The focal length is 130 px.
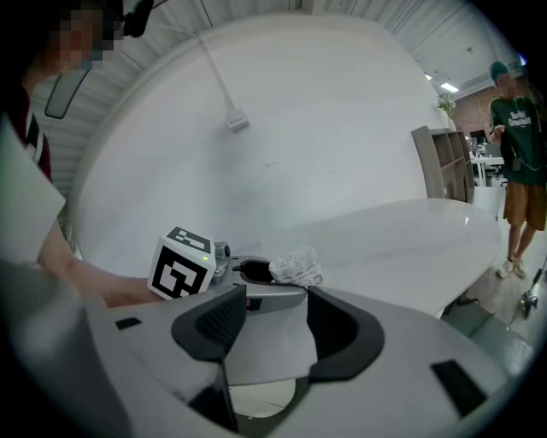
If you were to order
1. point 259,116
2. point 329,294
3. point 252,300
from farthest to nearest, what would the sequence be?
1. point 259,116
2. point 252,300
3. point 329,294

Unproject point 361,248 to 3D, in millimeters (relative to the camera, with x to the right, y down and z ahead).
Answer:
(194, 65, 259)

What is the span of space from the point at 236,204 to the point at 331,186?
0.450 metres

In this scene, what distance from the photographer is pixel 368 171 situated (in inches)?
21.64

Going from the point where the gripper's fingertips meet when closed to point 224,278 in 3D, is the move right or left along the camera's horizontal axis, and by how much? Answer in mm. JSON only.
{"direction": "left", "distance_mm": 56}

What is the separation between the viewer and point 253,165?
0.556 meters

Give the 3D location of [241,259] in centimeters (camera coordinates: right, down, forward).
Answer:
(-5.7, 6.6, 20.6)

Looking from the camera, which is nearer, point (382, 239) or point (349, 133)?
point (382, 239)

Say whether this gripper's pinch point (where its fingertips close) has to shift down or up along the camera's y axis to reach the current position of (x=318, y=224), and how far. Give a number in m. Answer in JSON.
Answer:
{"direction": "up", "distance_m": 0.033}

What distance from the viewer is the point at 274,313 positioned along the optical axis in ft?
0.602

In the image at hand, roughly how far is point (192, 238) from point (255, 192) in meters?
0.454

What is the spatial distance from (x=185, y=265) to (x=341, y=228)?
434mm

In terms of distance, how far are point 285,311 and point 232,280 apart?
0.104 meters

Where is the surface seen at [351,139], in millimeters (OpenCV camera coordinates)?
(378, -398, 526)

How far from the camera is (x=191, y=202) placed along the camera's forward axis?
58.5 centimetres

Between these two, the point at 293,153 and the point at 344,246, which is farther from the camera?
the point at 293,153

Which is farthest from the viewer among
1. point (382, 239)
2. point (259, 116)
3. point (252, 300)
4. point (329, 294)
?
point (259, 116)

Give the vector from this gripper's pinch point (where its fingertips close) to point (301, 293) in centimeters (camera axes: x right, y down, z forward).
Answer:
(4.0, 4.0, 4.3)

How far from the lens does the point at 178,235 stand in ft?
0.414

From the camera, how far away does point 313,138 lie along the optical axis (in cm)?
53.1

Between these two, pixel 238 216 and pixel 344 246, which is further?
pixel 238 216

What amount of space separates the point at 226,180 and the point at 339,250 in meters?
0.541

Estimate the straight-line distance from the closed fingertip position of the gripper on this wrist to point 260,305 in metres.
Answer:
0.062

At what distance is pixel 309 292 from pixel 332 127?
0.708 m

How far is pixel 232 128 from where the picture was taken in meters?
0.502

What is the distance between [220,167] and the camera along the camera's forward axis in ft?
1.828

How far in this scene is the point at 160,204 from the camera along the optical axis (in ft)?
1.926
